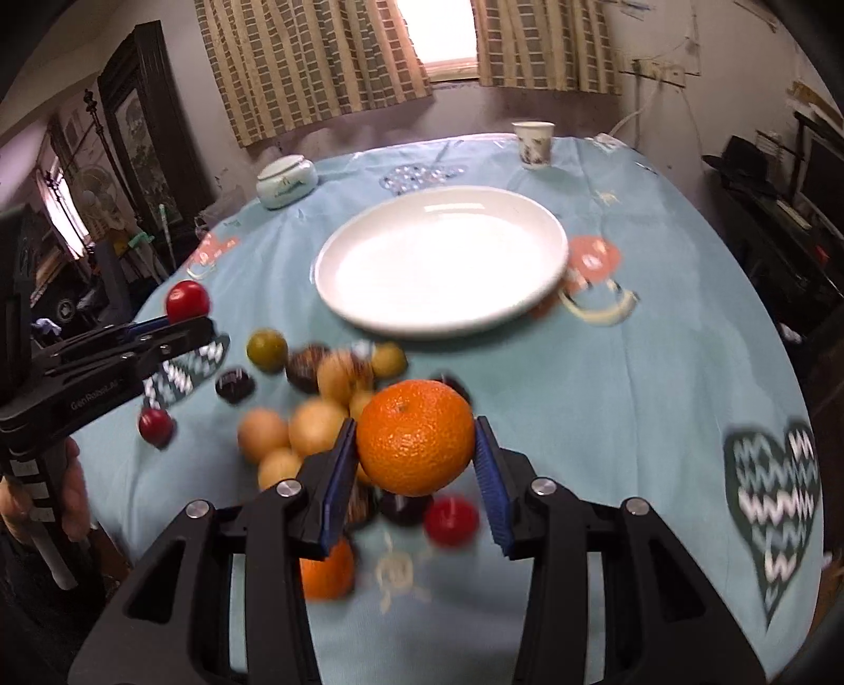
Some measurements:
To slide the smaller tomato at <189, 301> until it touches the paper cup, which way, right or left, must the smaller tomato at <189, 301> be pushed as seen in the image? Right.
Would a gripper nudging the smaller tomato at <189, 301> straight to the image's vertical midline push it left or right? Right.
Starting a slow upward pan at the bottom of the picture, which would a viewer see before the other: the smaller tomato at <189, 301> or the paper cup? The smaller tomato.
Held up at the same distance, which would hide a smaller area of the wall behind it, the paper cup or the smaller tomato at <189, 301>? The smaller tomato.
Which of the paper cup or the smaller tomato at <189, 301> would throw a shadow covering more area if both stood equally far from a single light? The paper cup.
